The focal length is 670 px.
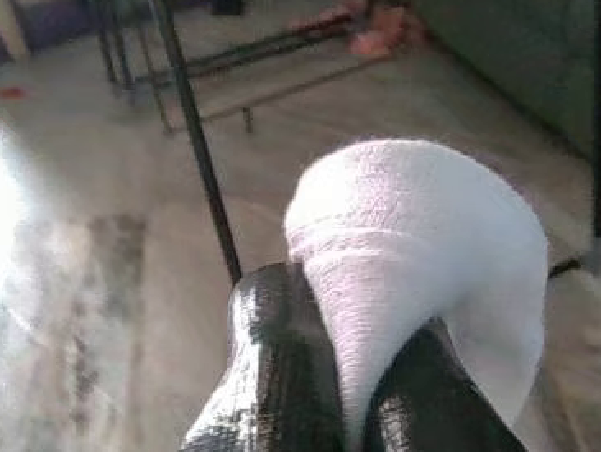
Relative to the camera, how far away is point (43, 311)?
103.9 centimetres

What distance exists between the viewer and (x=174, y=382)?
941 mm

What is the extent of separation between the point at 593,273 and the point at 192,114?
0.68 m

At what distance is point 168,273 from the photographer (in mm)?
1085

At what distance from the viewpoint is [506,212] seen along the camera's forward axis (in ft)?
0.31

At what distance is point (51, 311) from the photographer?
40.88 inches

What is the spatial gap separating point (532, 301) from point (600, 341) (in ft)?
3.13

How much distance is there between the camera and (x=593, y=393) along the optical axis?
2.957 ft

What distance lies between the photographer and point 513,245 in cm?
9.3

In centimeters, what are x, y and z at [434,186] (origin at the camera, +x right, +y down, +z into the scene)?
(1.7, -0.5, 8.6)

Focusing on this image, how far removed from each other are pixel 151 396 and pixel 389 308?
0.92m

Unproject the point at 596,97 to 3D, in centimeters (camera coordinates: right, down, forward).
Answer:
(40.4, -17.4, 92.5)

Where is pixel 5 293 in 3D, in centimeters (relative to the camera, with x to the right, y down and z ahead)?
(-47.9, 11.0, 106.6)

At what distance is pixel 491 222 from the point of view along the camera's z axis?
8.9cm

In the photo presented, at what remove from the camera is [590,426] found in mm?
870
